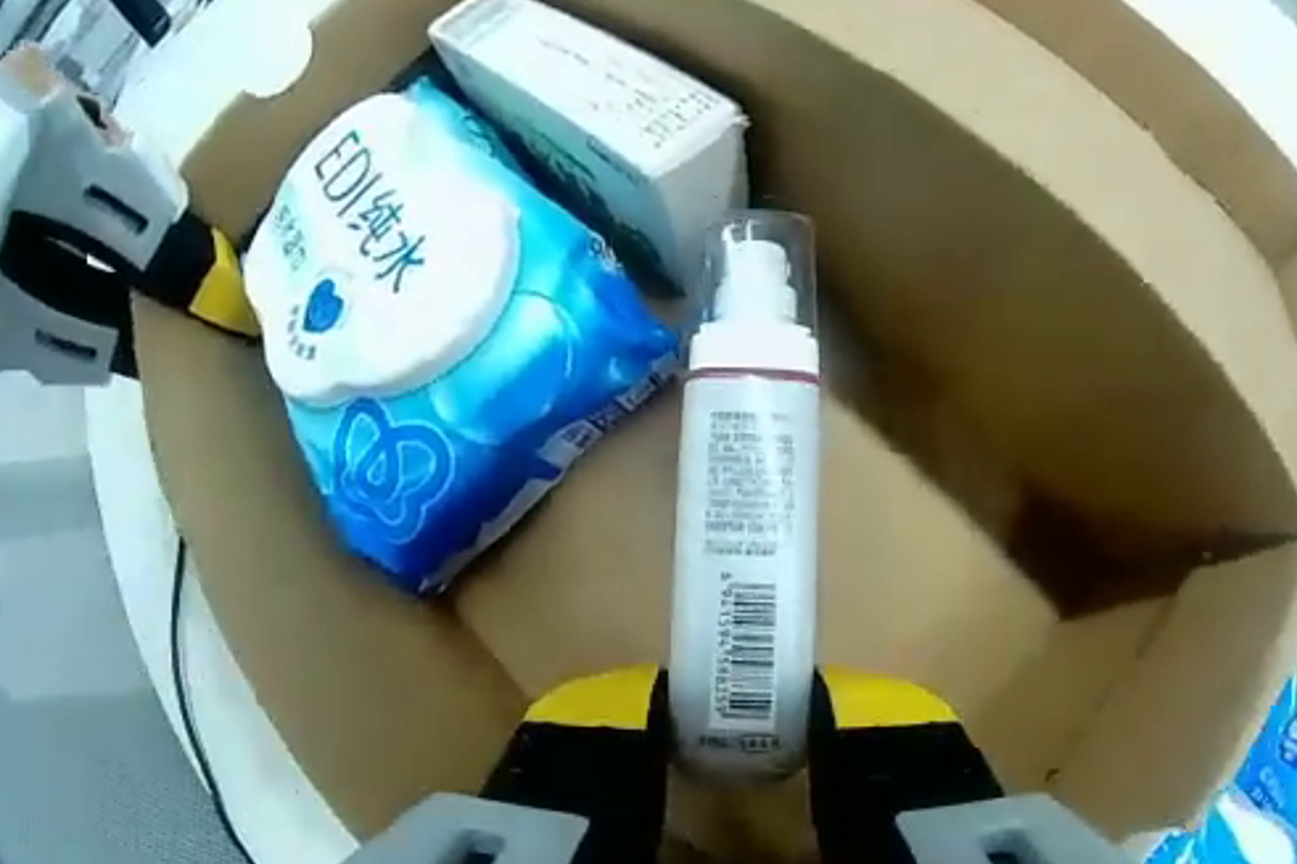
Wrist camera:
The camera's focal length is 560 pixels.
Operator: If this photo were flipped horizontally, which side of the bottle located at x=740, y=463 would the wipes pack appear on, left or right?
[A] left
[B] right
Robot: B
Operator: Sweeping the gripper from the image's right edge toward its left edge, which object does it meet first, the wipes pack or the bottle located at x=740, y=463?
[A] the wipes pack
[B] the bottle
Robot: B
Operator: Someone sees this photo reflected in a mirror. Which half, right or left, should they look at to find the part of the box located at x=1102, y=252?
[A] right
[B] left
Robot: B
